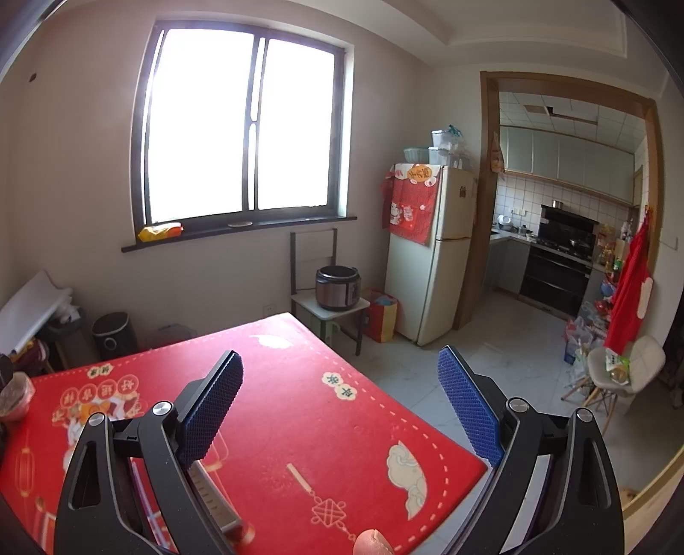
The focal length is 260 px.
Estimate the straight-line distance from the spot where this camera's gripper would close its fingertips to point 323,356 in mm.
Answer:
616

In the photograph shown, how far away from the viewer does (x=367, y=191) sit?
190.7 cm

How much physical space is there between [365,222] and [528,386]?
5.863ft

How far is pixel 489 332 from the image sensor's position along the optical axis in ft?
7.095

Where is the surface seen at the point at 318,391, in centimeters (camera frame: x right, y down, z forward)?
(-4.5, 25.7, 59.4)

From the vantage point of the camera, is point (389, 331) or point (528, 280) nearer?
point (389, 331)

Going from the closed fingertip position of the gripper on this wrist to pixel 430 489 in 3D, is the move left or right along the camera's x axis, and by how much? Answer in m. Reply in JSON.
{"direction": "right", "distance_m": 0.166}

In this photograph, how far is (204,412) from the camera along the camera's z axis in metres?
0.080

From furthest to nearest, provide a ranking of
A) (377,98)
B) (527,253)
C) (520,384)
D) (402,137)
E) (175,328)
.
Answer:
(527,253)
(402,137)
(377,98)
(520,384)
(175,328)

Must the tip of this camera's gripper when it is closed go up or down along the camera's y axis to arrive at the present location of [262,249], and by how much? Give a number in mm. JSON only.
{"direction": "up", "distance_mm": 242}

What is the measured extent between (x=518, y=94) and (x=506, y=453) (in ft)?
9.467

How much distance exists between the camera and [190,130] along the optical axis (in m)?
1.142

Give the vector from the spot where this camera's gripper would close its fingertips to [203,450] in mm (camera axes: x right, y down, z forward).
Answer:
(-50, 25, -55)

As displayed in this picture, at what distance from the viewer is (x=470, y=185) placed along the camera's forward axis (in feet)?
5.342

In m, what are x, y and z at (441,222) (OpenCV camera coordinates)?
(0.676, -0.401, 1.596)

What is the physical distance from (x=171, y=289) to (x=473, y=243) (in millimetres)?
2168

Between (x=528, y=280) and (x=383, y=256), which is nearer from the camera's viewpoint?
(x=383, y=256)

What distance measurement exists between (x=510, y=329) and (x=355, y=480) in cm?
248.1

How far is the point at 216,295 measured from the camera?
4.756ft

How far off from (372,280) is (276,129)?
1.400m

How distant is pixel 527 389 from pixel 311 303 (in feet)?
5.510

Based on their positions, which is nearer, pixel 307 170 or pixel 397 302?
pixel 307 170

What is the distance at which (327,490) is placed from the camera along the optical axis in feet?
1.162

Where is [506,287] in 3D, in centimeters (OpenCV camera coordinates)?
(221.5, 4.9, 295.2)

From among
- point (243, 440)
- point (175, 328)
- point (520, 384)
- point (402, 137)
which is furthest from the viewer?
point (402, 137)

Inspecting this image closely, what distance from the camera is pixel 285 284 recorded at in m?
1.739

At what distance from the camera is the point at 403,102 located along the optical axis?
1.821m
